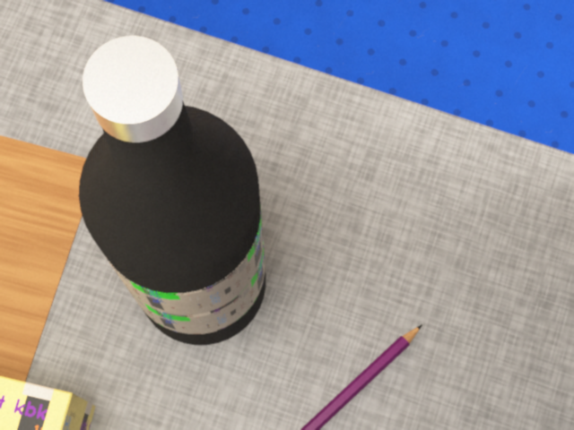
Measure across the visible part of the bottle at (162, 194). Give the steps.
Physical size ≈ 7.4 cm
Endpoints: (95, 241), (242, 139)
Apparent size = √((242 - 95)² + (241 - 139)²) = 179 px
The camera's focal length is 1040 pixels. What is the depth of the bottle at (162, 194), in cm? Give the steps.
Depth = focal length · physical size / apparent size = 1040 · 7.4 / 179 = 43.0 cm
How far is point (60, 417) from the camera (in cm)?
52.6
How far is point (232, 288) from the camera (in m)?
0.49
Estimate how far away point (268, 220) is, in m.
0.63
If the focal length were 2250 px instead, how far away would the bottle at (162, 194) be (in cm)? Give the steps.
Depth = focal length · physical size / apparent size = 2250 · 7.4 / 179 = 93.0 cm
